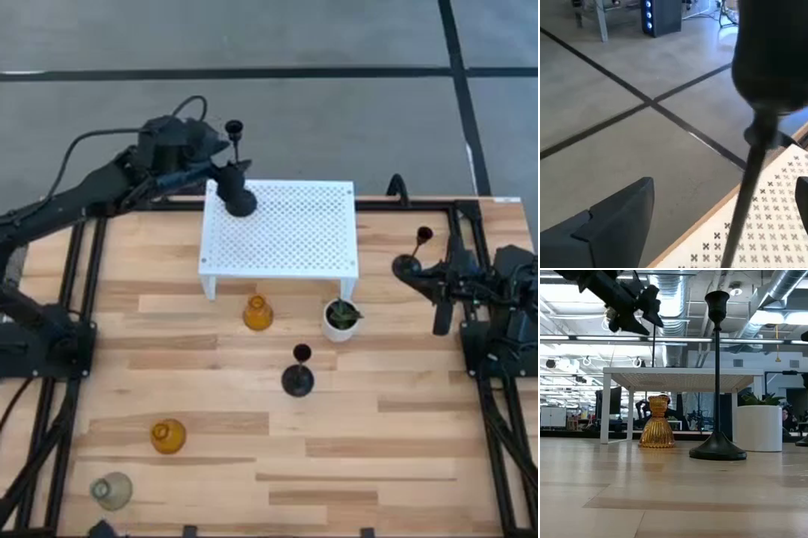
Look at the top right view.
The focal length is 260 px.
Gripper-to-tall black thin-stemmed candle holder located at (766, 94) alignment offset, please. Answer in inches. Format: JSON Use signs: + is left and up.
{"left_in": -0.3, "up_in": 1.8}
